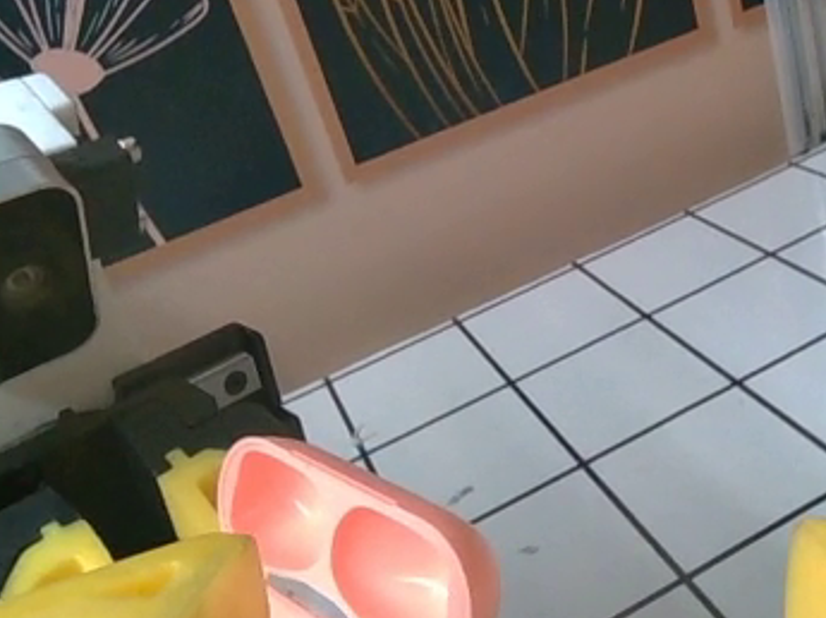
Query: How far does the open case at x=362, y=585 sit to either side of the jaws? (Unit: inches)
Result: Should be 0.9 inches left.
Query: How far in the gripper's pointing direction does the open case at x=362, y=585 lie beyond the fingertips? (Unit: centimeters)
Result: Roughly 3.2 centimeters.
